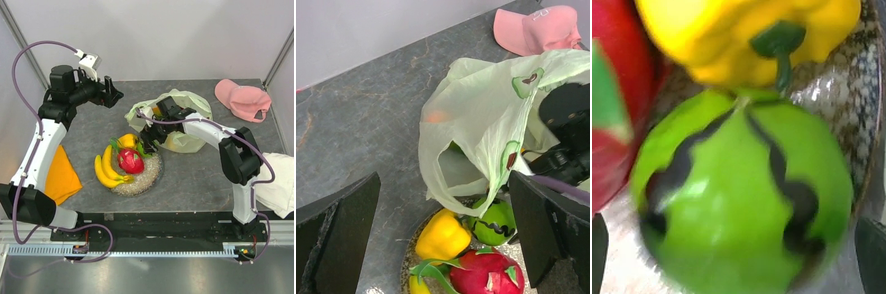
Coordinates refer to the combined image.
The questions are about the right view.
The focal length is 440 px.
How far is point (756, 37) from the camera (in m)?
0.15
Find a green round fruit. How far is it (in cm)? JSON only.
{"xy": [739, 195], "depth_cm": 13.1}
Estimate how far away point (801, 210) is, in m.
0.13
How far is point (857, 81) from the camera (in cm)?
18.2
